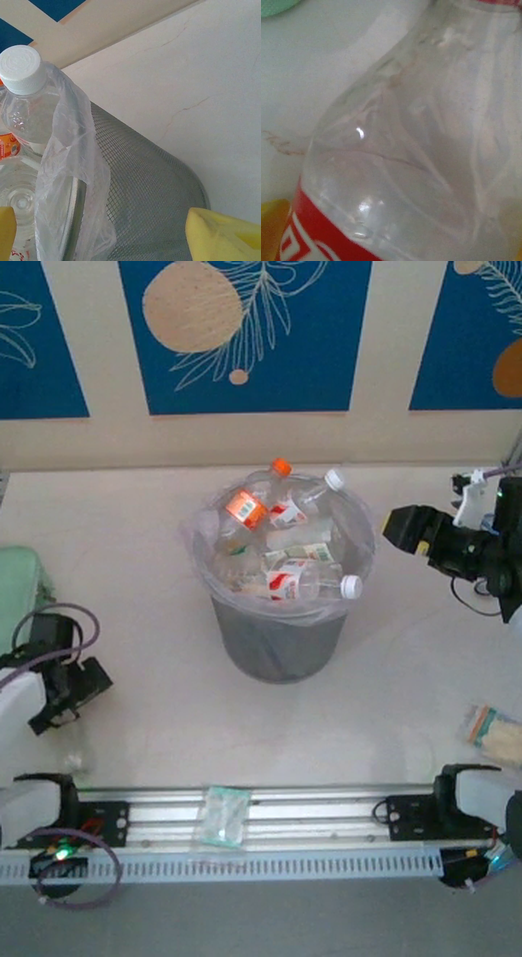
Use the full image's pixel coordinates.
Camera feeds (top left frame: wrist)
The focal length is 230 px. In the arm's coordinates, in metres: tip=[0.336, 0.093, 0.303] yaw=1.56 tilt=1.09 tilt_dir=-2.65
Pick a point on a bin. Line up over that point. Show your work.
Bin: at (145, 189)
Where the gripper would land: (253, 233)
Offset right in the image ≈ -0.041 m
Offset up in the image ≈ 0.034 m
Image right, in the arm's axes = (cos(yaw), sin(yaw)) = (cos(1.56), sin(1.56)) = (0.011, 1.000)
Image up, in the arm's axes = (-sin(yaw), cos(yaw)) = (-1.000, 0.011)
Move = offset right × image right + offset up × image up = -0.041 × (0.011, 1.000) + 0.034 × (-1.000, 0.011) = (-0.034, -0.041) m
New position = tip + move = (0.336, 0.093) + (-0.034, -0.041) = (0.302, 0.052) m
Distance to move = √((-0.034)² + (-0.041)²) = 0.053 m
Already lined up (within 0.02 m)? 0.053 ≥ 0.02, so no
